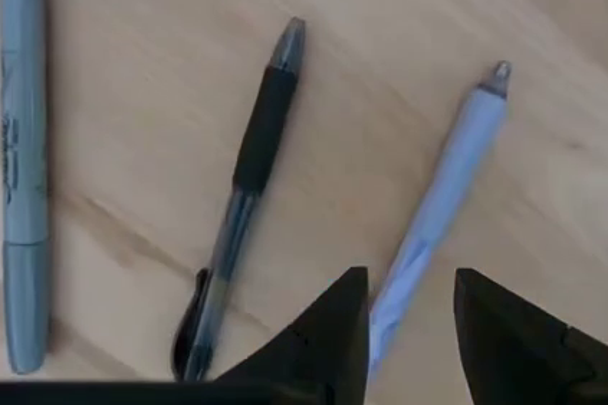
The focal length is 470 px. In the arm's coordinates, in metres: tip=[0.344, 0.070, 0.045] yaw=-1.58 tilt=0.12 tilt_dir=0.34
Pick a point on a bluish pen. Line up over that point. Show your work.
Bluish pen: pixel (437, 204)
Where the gripper would land: (401, 222)
Error right in the image ~ 0.011 m
Error up in the image ~ 0.008 m
Image right, in the arm's axes = (cos(yaw), sin(yaw)) = (cos(-1.58), sin(-1.58)) = (-0.009, -1.000)
Image up, in the arm's axes = (-sin(yaw), cos(yaw)) = (1.000, -0.009)
Move = error right * image right + error up * image up = 0.011 * (-0.009, -1.000) + 0.008 * (1.000, -0.009) = (0.008, -0.011) m
Target = tip + move = (0.344, 0.070) + (0.008, -0.011) = (0.352, 0.059) m
Distance to move = sqrt(0.008**2 + (-0.011)**2) = 0.014 m
Already lined up (within 0.02 m)? 0.014 < 0.02, so yes
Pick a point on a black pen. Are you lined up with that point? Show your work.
Black pen: pixel (240, 204)
Where the gripper would land: (401, 222)
Error right in the image ~ -0.054 m
Error up in the image ~ 0.008 m
Image right, in the arm's axes = (cos(yaw), sin(yaw)) = (cos(-1.58), sin(-1.58)) = (-0.009, -1.000)
Image up, in the arm's axes = (-sin(yaw), cos(yaw)) = (1.000, -0.009)
Move = error right * image right + error up * image up = -0.054 * (-0.009, -1.000) + 0.008 * (1.000, -0.009) = (0.008, 0.054) m
Target = tip + move = (0.344, 0.070) + (0.008, 0.054) = (0.352, 0.124) m
Distance to move = sqrt(0.008**2 + 0.054**2) = 0.055 m
Lined up (within 0.02 m)? 0.055 >= 0.02, so no
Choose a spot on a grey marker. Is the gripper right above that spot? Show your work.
Grey marker: pixel (22, 161)
Where the gripper would land: (401, 222)
Error right in the image ~ -0.123 m
Error up in the image ~ 0.022 m
Image right, in the arm's axes = (cos(yaw), sin(yaw)) = (cos(-1.58), sin(-1.58)) = (-0.009, -1.000)
Image up, in the arm's axes = (-sin(yaw), cos(yaw)) = (1.000, -0.009)
Move = error right * image right + error up * image up = -0.123 * (-0.009, -1.000) + 0.022 * (1.000, -0.009) = (0.023, 0.123) m
Target = tip + move = (0.344, 0.070) + (0.023, 0.123) = (0.367, 0.193) m
Distance to move = sqrt(0.023**2 + 0.123**2) = 0.125 m
Lined up (within 0.02 m)? 0.125 >= 0.02, so no
